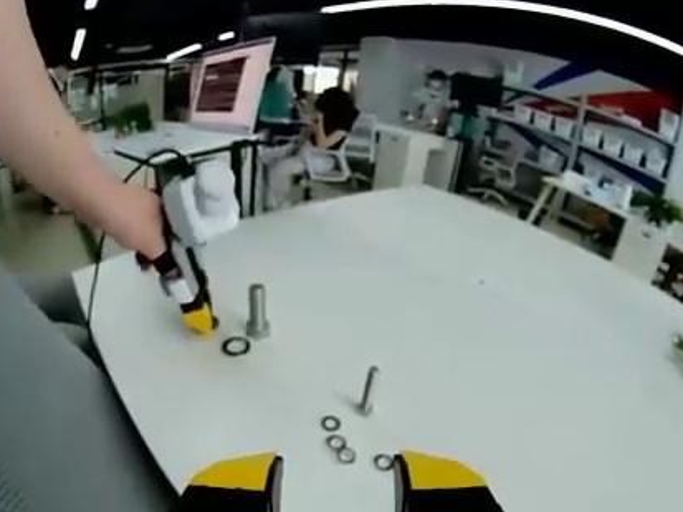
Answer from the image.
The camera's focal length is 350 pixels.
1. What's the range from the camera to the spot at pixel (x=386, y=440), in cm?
29 cm
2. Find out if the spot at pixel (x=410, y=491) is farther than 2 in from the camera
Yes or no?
yes
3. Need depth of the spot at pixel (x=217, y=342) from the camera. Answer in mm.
388 mm
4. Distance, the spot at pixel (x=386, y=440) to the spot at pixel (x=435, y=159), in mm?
3867 mm
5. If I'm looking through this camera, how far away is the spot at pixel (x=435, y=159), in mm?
3790 mm
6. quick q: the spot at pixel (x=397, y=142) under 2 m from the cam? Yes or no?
no
